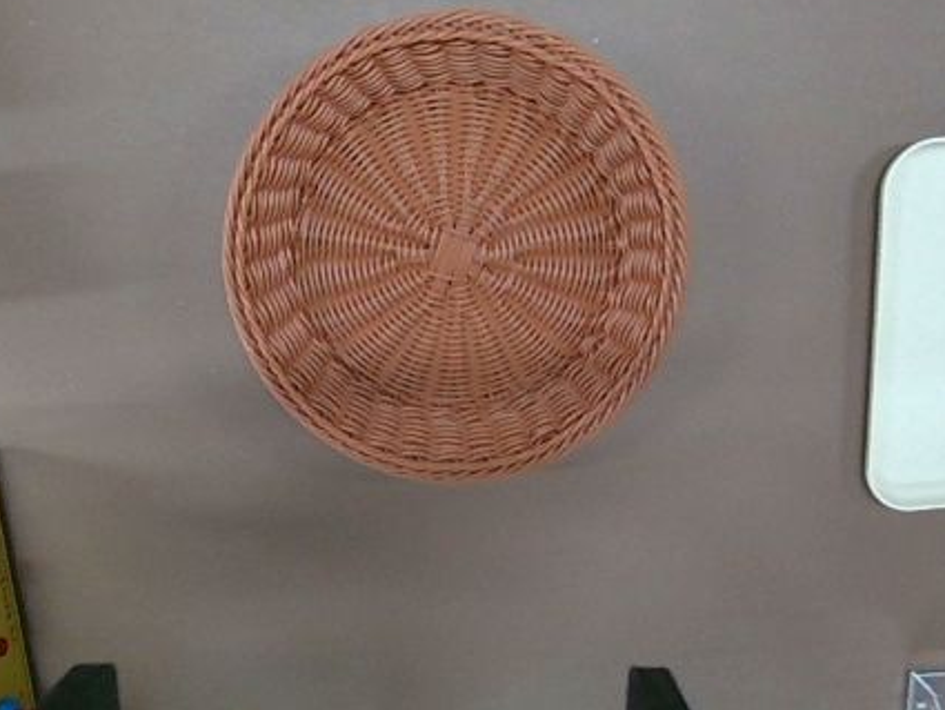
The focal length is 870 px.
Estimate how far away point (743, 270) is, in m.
0.599
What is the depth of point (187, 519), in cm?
64.7
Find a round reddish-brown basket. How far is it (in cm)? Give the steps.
Location: (461, 234)
Edges: (456, 12), (456, 479)
Size in the image = 479 − 12 = 467 px
Physical size ≈ 29.1 cm
Depth = focal length × physical size ÷ size in the image = 870 × 29.1 ÷ 467 = 54.2 cm
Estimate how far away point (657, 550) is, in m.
0.653
